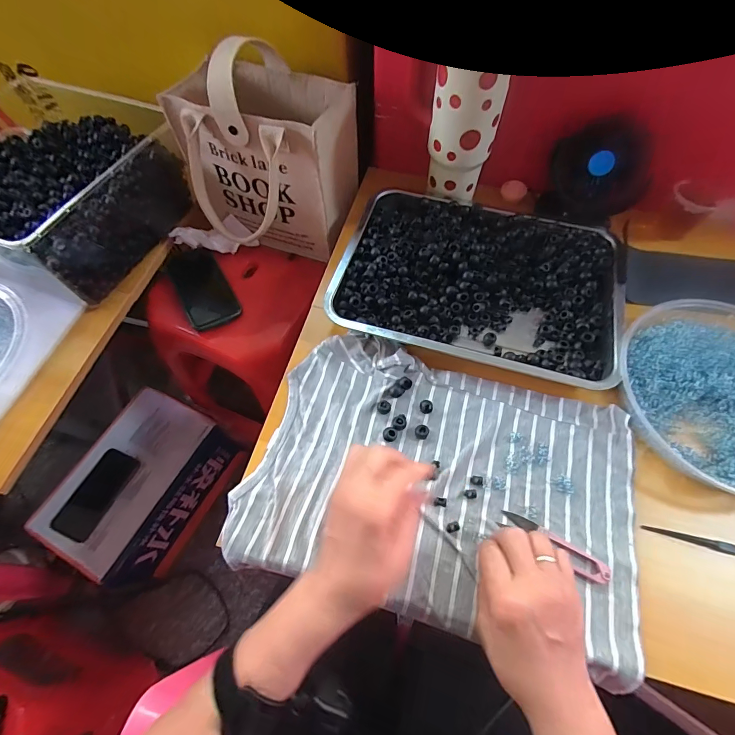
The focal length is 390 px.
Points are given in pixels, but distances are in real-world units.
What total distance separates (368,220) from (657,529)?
49.2 centimetres

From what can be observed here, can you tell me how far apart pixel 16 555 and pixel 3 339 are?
53.8 centimetres

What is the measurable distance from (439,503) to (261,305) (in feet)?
1.340

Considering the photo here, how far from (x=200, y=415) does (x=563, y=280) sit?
70.3 centimetres

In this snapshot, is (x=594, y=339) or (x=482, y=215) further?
(x=482, y=215)

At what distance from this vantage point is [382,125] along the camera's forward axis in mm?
583

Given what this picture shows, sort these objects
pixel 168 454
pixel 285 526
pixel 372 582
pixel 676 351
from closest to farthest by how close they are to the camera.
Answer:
1. pixel 372 582
2. pixel 285 526
3. pixel 676 351
4. pixel 168 454

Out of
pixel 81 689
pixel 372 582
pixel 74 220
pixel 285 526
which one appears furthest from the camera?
pixel 81 689

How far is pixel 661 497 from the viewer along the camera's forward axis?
0.400m

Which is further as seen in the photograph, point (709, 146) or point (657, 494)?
point (709, 146)

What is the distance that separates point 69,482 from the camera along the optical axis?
74.2 cm

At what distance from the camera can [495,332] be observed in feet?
1.559

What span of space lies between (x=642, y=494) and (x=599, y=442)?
0.064 meters

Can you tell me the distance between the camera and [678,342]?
0.436 meters

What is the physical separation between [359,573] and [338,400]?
196 millimetres

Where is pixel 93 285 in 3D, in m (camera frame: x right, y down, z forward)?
(-0.377, -0.113, 0.532)

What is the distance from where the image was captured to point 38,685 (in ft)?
1.829

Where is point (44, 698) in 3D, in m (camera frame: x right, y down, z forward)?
(-0.463, 0.475, 0.554)

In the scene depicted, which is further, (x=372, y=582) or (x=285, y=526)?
(x=285, y=526)

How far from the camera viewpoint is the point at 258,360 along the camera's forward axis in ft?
1.933

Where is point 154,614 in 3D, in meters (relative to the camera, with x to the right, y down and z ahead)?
(-0.436, 0.506, 0.790)

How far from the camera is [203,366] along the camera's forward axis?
0.855 m

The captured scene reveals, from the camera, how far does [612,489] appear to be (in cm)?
39.4
